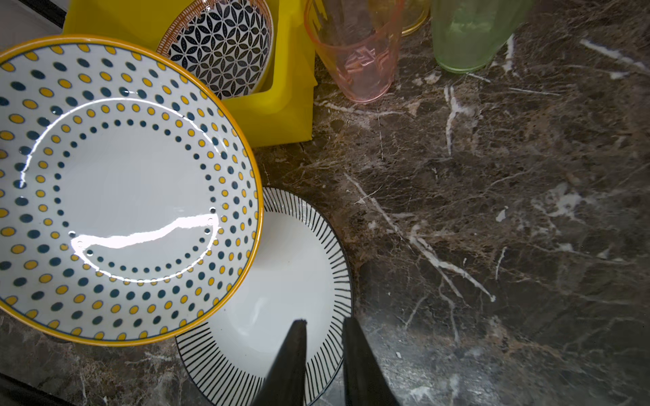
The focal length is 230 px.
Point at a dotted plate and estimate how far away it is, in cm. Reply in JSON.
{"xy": [132, 206], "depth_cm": 18.6}
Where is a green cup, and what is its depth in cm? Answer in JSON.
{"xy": [472, 26], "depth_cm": 17.7}
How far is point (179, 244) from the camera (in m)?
0.195
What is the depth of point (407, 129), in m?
0.243
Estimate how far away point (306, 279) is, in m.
0.229
